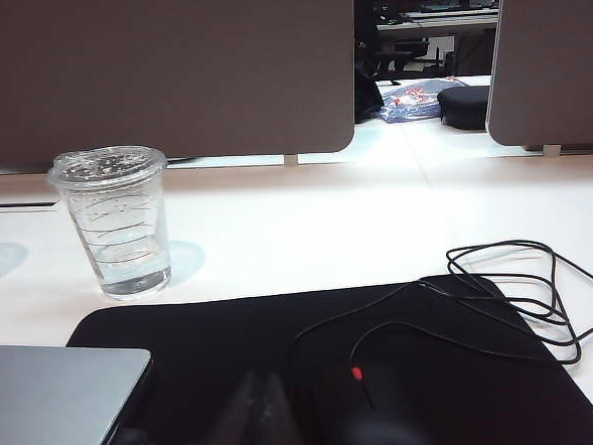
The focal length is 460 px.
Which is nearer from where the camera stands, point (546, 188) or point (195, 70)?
point (546, 188)

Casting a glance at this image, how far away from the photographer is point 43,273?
48.0 centimetres

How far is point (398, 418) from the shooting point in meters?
0.250

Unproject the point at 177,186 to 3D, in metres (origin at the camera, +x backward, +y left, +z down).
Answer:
(-0.680, 0.175, -0.053)

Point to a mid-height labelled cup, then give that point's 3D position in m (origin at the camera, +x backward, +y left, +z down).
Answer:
(115, 223), at (-0.385, 0.150, 0.000)

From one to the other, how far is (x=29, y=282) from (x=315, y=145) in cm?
41.5

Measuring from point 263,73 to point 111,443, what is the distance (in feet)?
1.668

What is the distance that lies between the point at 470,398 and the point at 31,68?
694 millimetres

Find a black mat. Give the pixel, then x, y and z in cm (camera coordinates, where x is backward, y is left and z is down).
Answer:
[442, 380], at (-30.9, -9.8, 10.6)

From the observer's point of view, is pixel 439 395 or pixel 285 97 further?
pixel 285 97

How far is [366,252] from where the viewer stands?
0.475 m

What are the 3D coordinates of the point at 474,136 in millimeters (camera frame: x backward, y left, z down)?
(-819, -321, -155)

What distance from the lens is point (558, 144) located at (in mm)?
683

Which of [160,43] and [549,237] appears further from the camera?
[160,43]

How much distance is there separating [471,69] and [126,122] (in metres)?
2.928

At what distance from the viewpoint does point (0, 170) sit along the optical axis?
78.7 centimetres

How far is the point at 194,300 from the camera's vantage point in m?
0.418

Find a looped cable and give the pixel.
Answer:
[523, 298]

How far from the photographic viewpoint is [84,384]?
0.992ft

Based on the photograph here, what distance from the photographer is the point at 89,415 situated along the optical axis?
0.279 m
